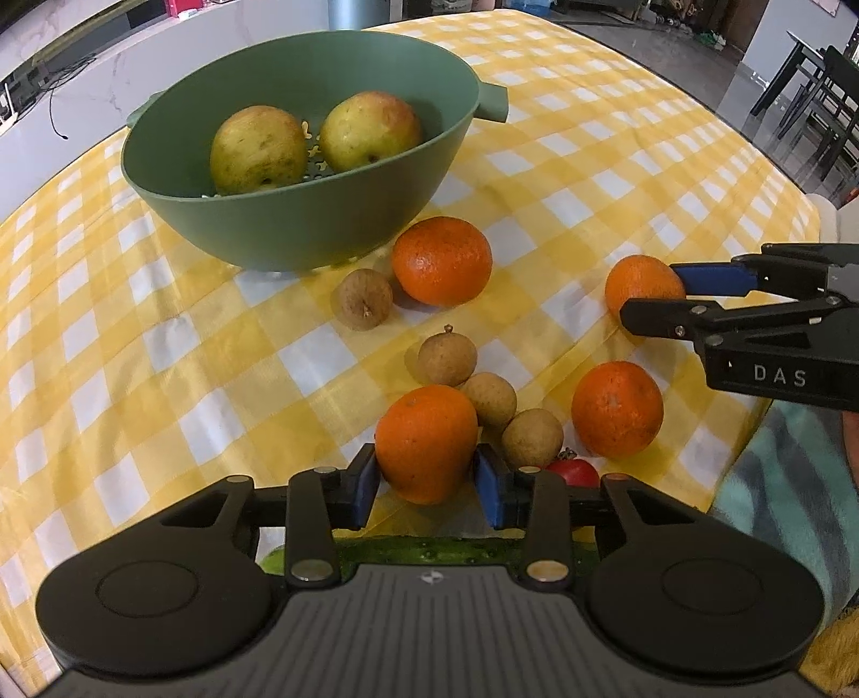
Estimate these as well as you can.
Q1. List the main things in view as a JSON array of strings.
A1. ["bowl", "two round fruits in the bowl", "orange fruits", "small round brown fruits", "small red round item", "cucumber", "grippers", "tablecloth", "striped cloth", "chair"]

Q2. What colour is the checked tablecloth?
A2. The tablecloth is yellow and white.

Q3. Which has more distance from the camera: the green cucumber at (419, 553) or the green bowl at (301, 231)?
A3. the green bowl

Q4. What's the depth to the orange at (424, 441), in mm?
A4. approximately 128 millimeters

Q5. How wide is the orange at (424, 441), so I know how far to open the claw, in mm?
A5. approximately 35 millimeters

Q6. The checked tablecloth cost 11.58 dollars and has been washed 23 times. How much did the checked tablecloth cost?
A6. The checked tablecloth cost 11.58 dollars.

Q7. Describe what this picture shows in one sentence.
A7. Two black grippers hold orange fruits over a checked tablecloth, with a green bowl of fruit, small round brown fruits and a cucumber also on the table.

